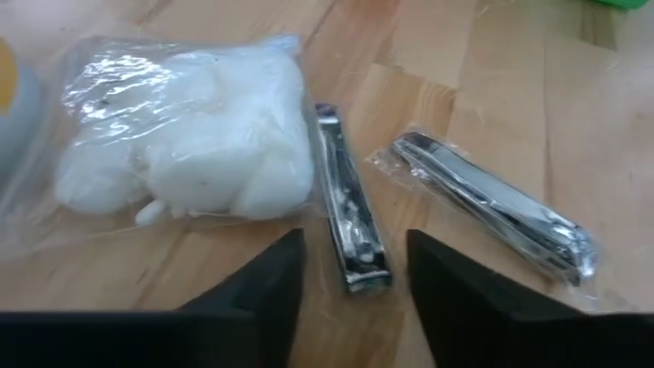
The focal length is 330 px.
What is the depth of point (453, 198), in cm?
12.7
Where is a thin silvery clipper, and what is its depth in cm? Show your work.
Location: (550, 240)
Endpoints: (406, 134), (594, 273)
Apparent span = sqrt((594 - 406)**2 + (273 - 134)**2) = 234 px
Actual span ~ 8.5 cm
Depth = focal length * actual span / apparent span = 330 * 8.5 / 234 = 12.0 cm
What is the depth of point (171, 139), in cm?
9.9
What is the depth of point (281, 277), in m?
0.071
